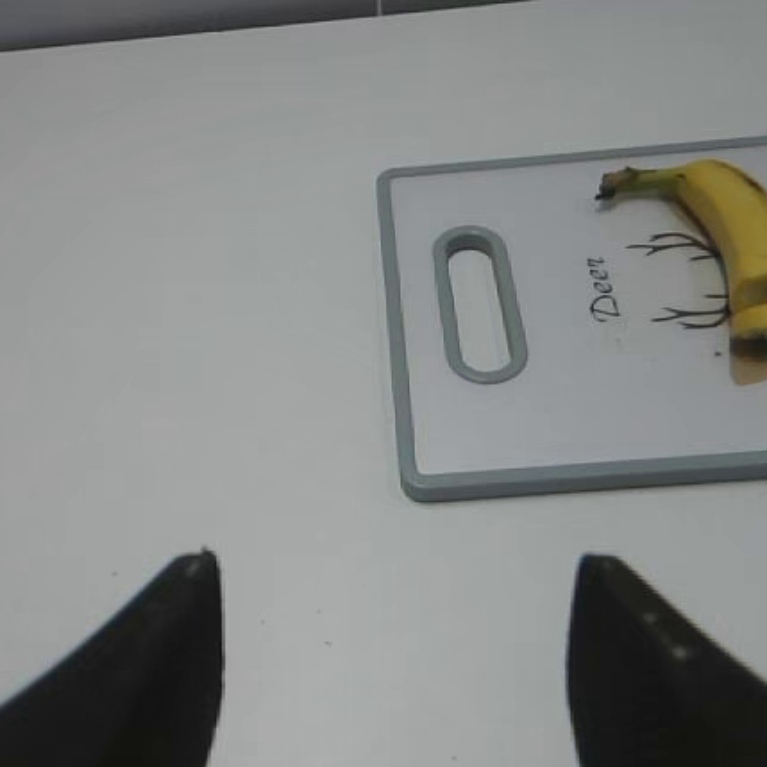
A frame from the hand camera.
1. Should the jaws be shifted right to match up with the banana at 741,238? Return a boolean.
true
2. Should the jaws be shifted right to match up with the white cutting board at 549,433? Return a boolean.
true
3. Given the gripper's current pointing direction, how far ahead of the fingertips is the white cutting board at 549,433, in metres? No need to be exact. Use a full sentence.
The white cutting board at 549,433 lies ahead of the gripper tips, along the gripper axis, by 0.27 metres.
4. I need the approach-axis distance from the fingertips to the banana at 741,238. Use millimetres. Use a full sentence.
The approach depth from the fingertips to the banana at 741,238 is about 336 millimetres.
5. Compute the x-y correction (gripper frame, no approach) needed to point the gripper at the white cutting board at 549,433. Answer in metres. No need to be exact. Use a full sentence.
In the end effector's frame, pointing the fingers straight at the white cutting board at 549,433 calls for a shift of 0.08 metres to the right and 0.09 metres down.
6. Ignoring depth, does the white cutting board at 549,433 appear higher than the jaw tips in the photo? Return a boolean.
True.
